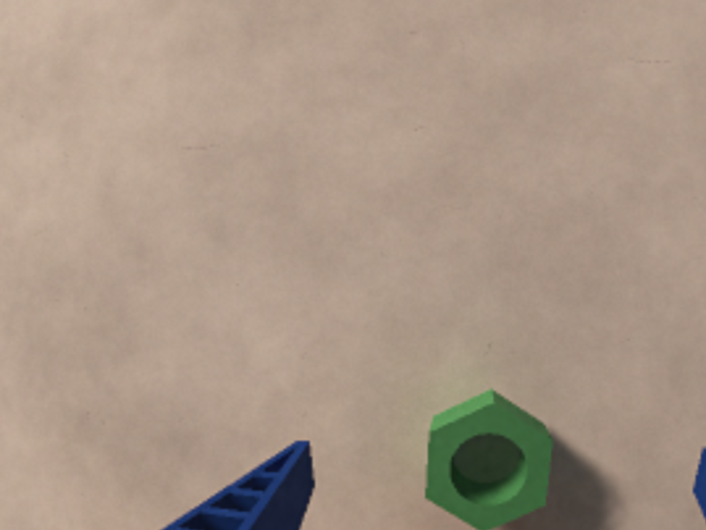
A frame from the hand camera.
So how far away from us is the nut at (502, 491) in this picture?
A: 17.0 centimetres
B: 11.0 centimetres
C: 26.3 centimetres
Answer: A
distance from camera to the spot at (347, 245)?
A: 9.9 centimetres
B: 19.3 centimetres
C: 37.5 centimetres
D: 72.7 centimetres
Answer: B
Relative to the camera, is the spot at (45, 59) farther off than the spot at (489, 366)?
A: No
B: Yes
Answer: B
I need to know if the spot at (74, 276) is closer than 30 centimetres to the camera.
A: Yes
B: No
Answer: A
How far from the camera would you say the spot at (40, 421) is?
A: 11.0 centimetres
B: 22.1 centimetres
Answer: B
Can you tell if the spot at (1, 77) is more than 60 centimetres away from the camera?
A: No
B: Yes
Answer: A
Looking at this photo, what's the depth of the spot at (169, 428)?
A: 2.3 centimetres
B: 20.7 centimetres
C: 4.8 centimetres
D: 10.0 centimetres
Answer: B
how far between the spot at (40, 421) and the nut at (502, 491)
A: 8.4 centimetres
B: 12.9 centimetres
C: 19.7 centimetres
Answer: C
